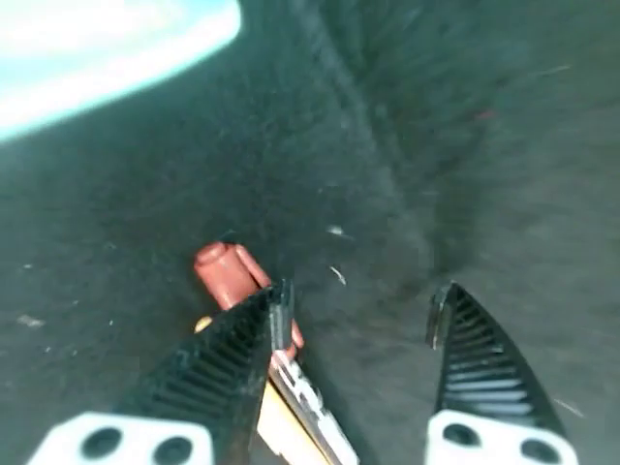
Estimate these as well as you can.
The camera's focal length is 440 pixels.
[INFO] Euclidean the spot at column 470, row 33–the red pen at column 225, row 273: 10.0 cm
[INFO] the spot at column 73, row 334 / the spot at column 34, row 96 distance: 8.1 cm
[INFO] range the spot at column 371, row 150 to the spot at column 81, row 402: 14.1 cm
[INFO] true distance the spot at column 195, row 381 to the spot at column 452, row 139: 9.7 cm
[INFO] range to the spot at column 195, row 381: 9.3 cm
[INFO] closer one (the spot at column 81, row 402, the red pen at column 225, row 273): the red pen at column 225, row 273
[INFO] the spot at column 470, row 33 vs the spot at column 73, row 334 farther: the spot at column 73, row 334
